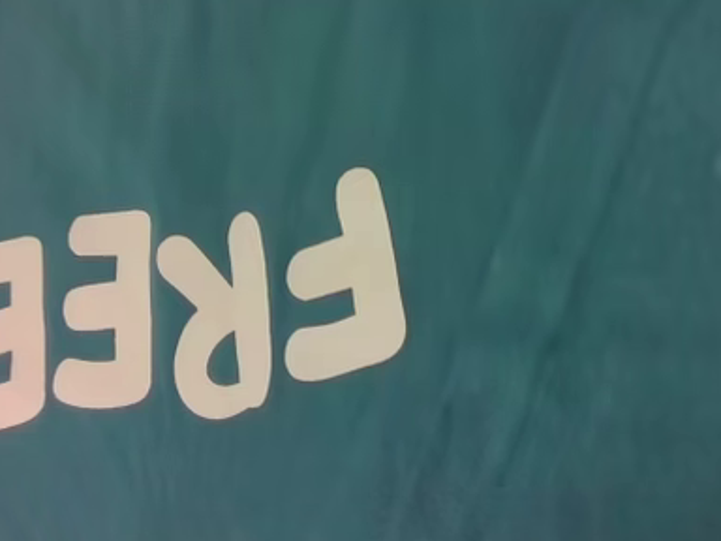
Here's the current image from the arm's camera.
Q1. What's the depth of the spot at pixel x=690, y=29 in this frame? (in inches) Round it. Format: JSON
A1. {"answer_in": 9}

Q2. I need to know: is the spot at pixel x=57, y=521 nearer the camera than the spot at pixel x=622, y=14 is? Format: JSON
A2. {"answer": false}

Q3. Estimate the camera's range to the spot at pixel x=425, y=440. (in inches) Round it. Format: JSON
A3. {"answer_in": 10}

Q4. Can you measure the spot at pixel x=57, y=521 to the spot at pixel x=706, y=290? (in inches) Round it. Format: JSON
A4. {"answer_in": 7}

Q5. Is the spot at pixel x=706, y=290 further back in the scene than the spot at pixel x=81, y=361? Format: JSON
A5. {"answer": false}

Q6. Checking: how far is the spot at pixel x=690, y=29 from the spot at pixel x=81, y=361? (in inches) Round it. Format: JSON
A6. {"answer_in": 7}

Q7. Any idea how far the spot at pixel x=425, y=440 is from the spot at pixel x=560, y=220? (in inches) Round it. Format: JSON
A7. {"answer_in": 2}

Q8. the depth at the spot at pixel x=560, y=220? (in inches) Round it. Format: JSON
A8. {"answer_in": 10}

